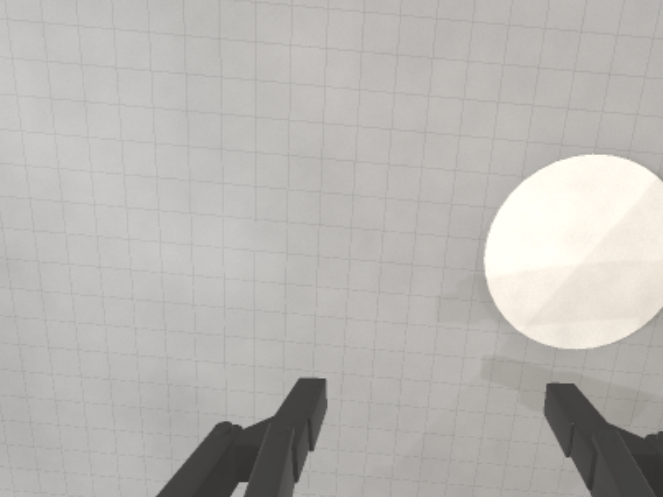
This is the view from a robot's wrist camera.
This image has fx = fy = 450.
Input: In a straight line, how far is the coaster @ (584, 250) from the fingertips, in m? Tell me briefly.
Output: Around 0.100 m to the coaster.
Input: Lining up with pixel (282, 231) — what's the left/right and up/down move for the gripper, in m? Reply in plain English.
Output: 0.067 m left and 0.044 m up to line up with pixel (282, 231).
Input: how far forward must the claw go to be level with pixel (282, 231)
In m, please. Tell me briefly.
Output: Around 0.066 m to go.
